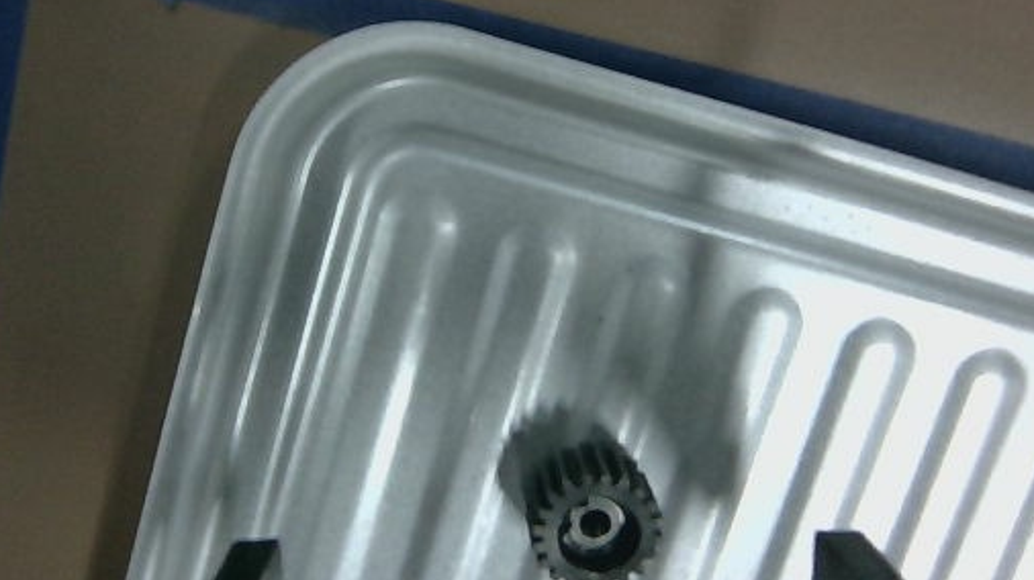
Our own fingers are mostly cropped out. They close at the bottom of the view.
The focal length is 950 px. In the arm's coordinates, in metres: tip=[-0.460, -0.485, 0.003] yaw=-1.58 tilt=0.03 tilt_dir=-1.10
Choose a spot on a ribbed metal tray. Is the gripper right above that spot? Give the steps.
Ribbed metal tray: at (479, 233)
Where the gripper would land: (542, 564)
Gap right in the image ≈ -0.010 m
Gap up in the image ≈ 0.057 m
Image right, in the arm's axes = (cos(yaw), sin(yaw)) = (cos(-1.58), sin(-1.58)) = (-0.009, -1.000)
Image up, in the arm's axes = (-sin(yaw), cos(yaw)) = (1.000, -0.009)
Move = gap right × image right + gap up × image up = -0.010 × (-0.009, -1.000) + 0.057 × (1.000, -0.009) = (0.057, 0.009) m
Goal = tip + move = (-0.460, -0.485) + (0.057, 0.009) = (-0.403, -0.476) m
Distance to move = √(0.057² + 0.009²) = 0.058 m
Lined up (within 0.02 m)? 0.058 ≥ 0.02, so no
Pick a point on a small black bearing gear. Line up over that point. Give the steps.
Small black bearing gear: at (593, 509)
Where the gripper would land: (542, 564)
Gap right in the image ≈ 0.008 m
Gap up in the image ≈ 0.013 m
Image right, in the arm's axes = (cos(yaw), sin(yaw)) = (cos(-1.58), sin(-1.58)) = (-0.009, -1.000)
Image up, in the arm's axes = (-sin(yaw), cos(yaw)) = (1.000, -0.009)
Move = gap right × image right + gap up × image up = 0.008 × (-0.009, -1.000) + 0.013 × (1.000, -0.009) = (0.013, -0.008) m
Goal = tip + move = (-0.460, -0.485) + (0.013, -0.008) = (-0.447, -0.493) m
Distance to move = √(0.013² + (-0.008)²) = 0.015 m
Lined up to begin with (within 0.02 m)? 0.015 < 0.02, so yes
